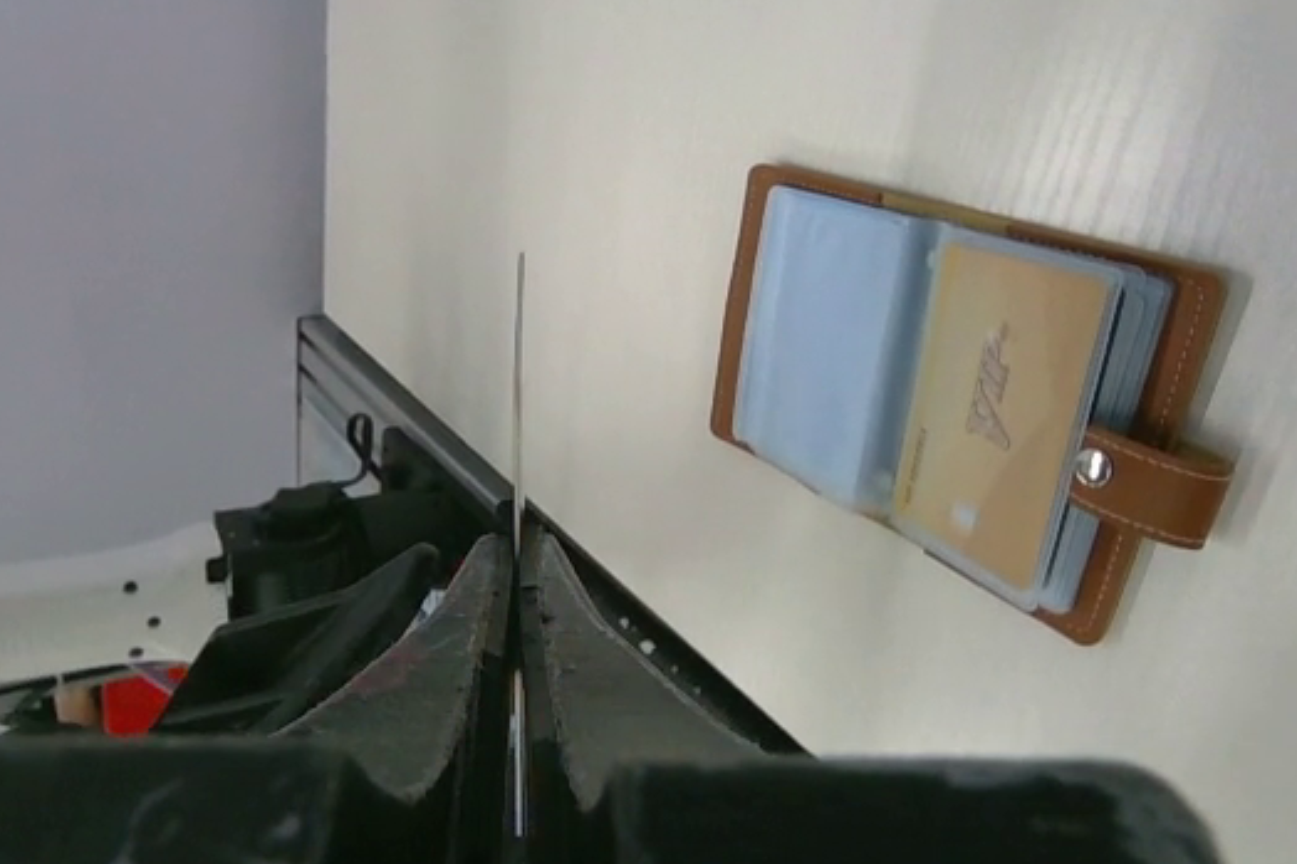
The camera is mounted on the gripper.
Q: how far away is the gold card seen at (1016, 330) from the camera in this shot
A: ~25.8 centimeters
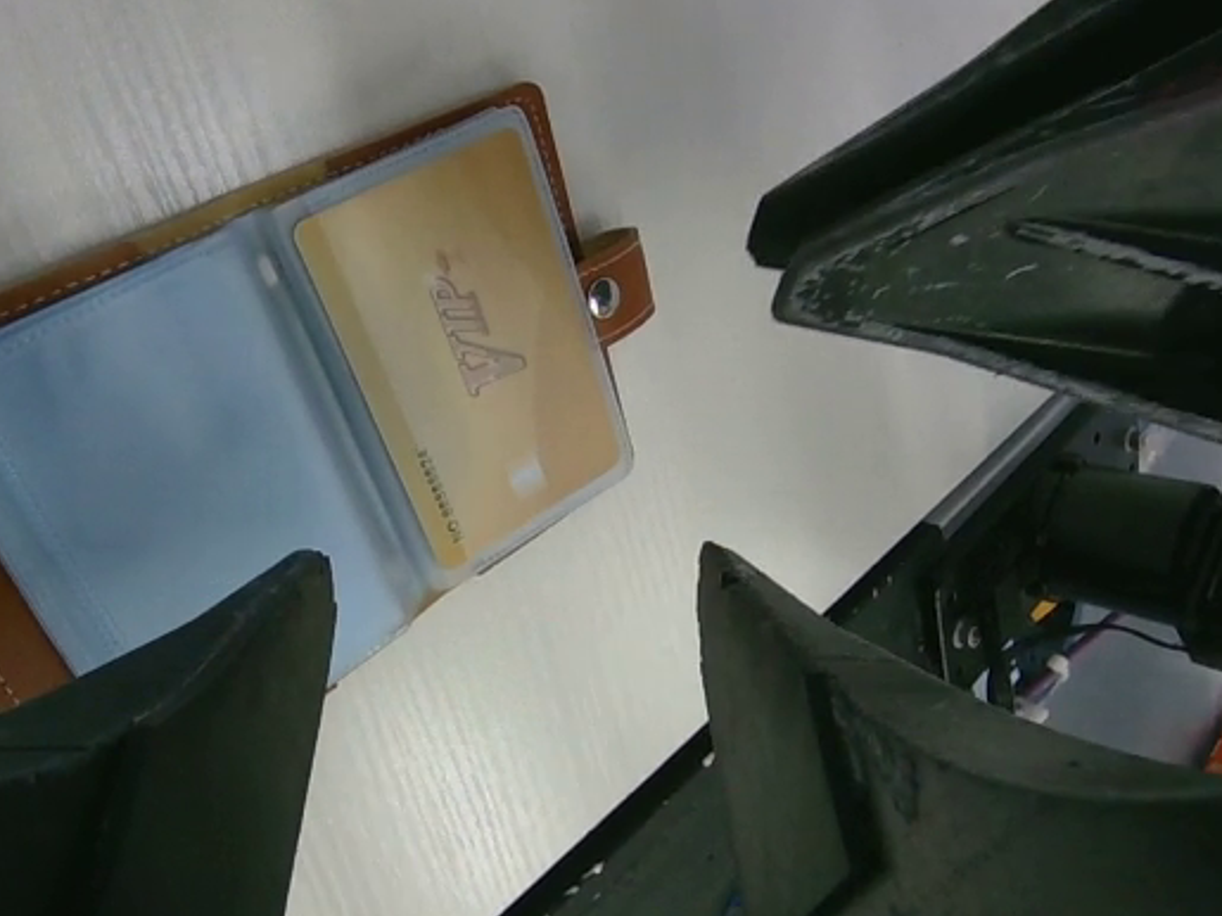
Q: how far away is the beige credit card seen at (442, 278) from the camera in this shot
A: ~19.7 centimeters
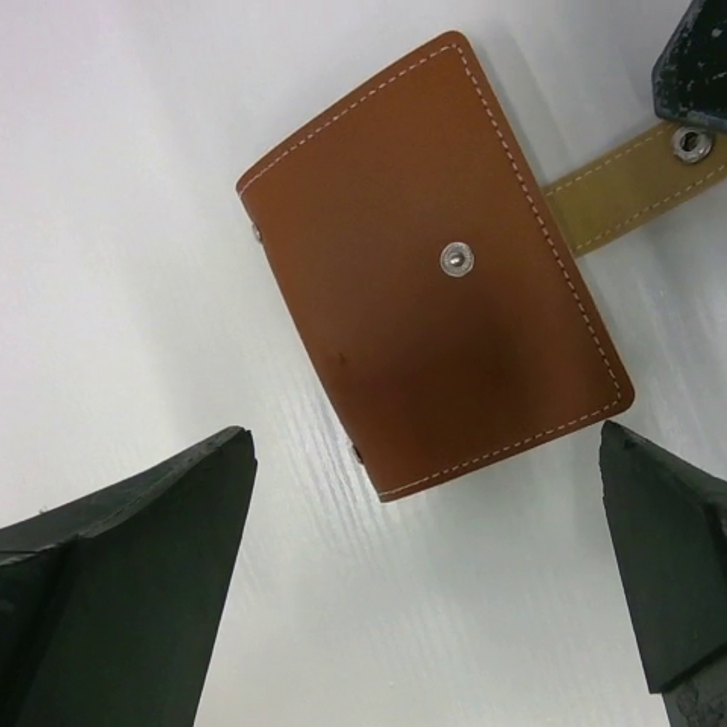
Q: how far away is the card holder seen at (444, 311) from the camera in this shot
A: ~15.6 centimeters
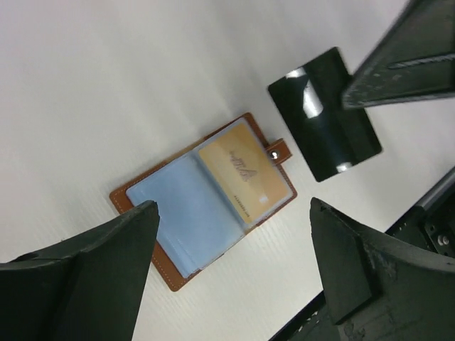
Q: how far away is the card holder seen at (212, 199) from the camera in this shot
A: ~26.0 centimeters
